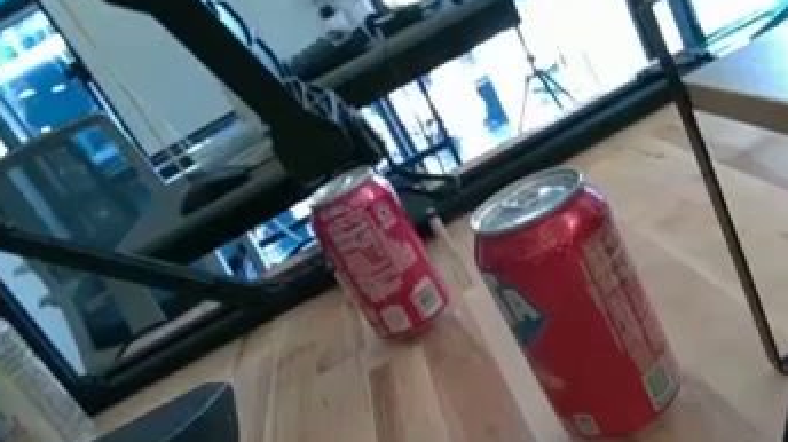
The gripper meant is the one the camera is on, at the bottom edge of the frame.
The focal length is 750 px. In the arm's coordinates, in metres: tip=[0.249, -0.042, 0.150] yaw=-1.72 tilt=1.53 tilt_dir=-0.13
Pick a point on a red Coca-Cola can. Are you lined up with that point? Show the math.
Red Coca-Cola can: at (385, 271)
Spot straight below the gripper: below the picture
Offset right in the picture: about -0.119 m
Offset up in the picture: about 0.409 m
Picture right, in the arm's axes = (cos(yaw), sin(yaw)) = (cos(-1.72), sin(-1.72)) = (-0.149, -0.989)
Picture up, in the arm's axes = (-sin(yaw), cos(yaw)) = (0.989, -0.149)
Move = offset right * picture right + offset up * picture up = -0.119 * (-0.149, -0.989) + 0.409 * (0.989, -0.149) = (0.422, 0.057) m
New position = tip + move = (0.249, -0.042) + (0.422, 0.057) = (0.671, 0.015) m
Distance to move = sqrt(0.422^2 + 0.057^2) = 0.426 m
Lined up (within 0.02 m)? 0.426 >= 0.02, so no
